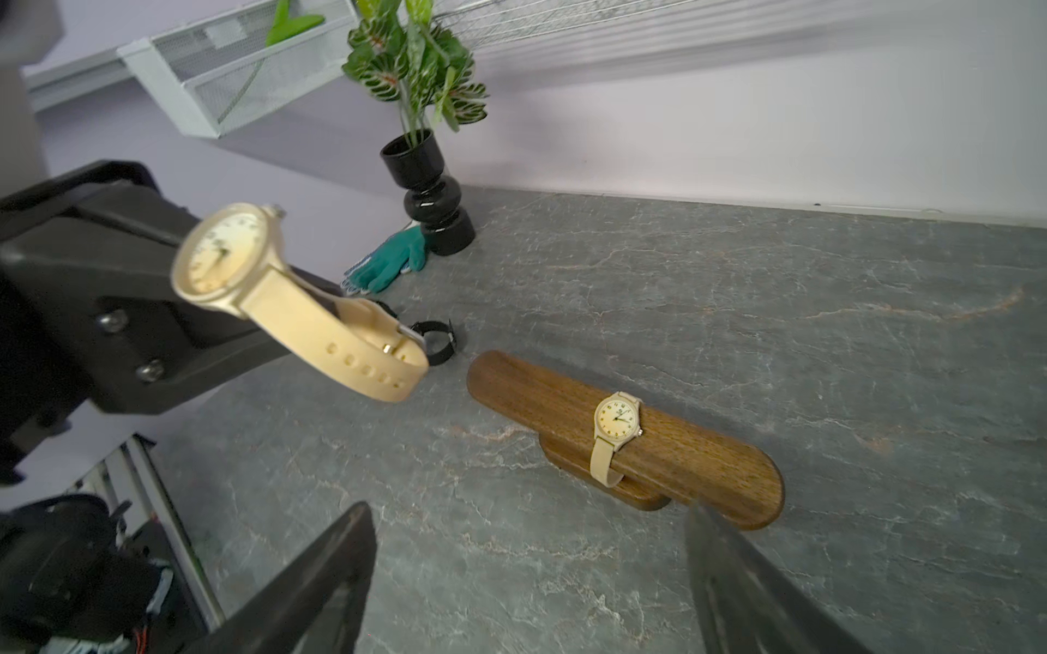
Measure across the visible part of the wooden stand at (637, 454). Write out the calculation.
Physical size ≈ 24.1 cm
Edge pixels: (468, 386), (780, 511)
Size in pixels = √((780 - 468)² + (511 - 386)²) = 336 px
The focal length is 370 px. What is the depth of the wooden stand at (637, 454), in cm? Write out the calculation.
Depth = focal length × physical size / size in pixels = 370 × 24.1 / 336 = 26.5 cm
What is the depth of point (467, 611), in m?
0.292
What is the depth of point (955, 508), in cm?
25.3
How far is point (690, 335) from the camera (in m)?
0.408
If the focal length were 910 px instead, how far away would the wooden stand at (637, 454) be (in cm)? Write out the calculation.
Depth = focal length × physical size / size in pixels = 910 × 24.1 / 336 = 65.3 cm
